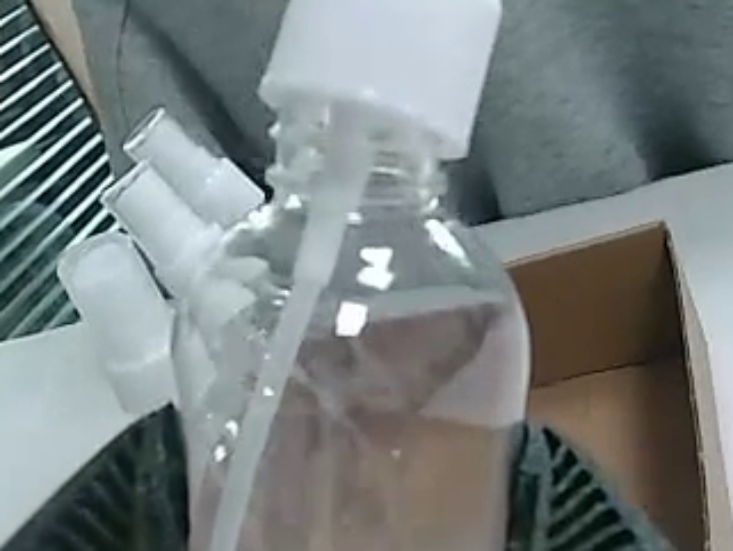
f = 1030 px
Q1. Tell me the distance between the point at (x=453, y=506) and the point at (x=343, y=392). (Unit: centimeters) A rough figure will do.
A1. 2 cm.

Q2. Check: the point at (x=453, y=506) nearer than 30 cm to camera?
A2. Yes.

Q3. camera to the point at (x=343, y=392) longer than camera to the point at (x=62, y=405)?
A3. No.

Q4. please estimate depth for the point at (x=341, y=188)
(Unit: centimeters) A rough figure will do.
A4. 11 cm.

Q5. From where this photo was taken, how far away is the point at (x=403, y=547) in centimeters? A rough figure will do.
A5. 12 cm.

